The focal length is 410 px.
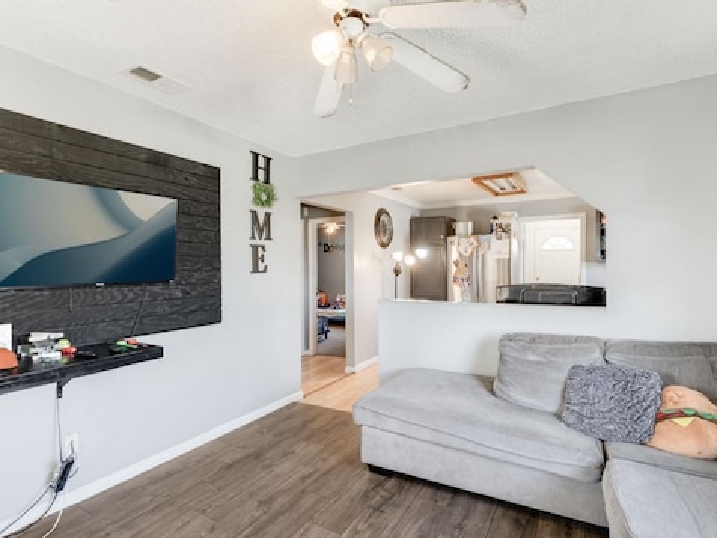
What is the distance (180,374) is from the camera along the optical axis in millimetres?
2879

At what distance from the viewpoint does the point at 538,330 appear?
2.93 metres

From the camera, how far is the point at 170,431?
9.23 feet

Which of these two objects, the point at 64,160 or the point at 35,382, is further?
the point at 64,160

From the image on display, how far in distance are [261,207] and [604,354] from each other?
2.78 m

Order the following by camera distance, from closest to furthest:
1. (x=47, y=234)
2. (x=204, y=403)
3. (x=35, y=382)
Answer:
(x=35, y=382) < (x=47, y=234) < (x=204, y=403)

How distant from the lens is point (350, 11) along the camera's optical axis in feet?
5.00

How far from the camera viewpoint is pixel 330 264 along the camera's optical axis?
9.10 meters

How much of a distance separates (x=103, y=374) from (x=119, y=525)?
0.83 m

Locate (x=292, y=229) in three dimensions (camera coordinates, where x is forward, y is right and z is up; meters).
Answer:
(3.96, -0.64, 0.38)

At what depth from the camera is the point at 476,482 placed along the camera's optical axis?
2.30 m

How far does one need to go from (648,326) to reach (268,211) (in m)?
2.96

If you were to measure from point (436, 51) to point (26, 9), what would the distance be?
73.7 inches

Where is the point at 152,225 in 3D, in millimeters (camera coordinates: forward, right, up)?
(2590, -1323, 280)

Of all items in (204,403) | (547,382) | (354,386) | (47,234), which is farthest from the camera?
(354,386)

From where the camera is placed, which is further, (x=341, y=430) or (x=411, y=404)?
(x=341, y=430)

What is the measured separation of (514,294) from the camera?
324cm

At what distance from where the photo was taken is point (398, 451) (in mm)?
2516

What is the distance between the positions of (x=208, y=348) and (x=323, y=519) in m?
1.52

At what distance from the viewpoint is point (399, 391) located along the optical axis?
8.94 ft

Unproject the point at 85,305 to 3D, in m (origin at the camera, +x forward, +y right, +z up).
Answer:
(2.32, -1.58, -0.21)

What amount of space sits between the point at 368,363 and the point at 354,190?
2.54m

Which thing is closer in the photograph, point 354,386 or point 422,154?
point 422,154
